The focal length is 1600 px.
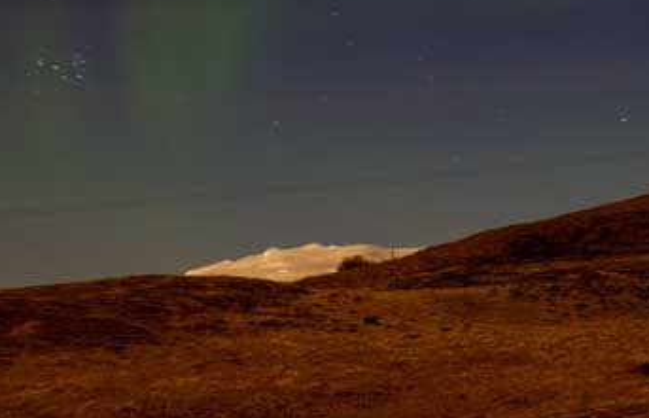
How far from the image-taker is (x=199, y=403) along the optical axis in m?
67.5

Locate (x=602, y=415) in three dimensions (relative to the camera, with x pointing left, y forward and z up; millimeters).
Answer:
(-10207, 59181, -7580)

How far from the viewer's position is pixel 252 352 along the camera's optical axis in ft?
256

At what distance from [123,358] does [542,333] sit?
20.7 m

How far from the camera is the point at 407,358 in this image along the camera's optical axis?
245ft

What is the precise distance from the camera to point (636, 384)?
65.0m

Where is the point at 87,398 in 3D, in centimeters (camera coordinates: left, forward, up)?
(1036, 6998, -829)

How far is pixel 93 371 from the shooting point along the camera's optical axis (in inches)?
3003

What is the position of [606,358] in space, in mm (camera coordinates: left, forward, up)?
(-12459, 71279, -6618)

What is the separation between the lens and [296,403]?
66.8 metres

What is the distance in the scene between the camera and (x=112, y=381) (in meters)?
73.4

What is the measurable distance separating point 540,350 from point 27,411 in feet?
77.0

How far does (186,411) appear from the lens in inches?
2605

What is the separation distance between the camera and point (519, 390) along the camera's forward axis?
65.8 meters
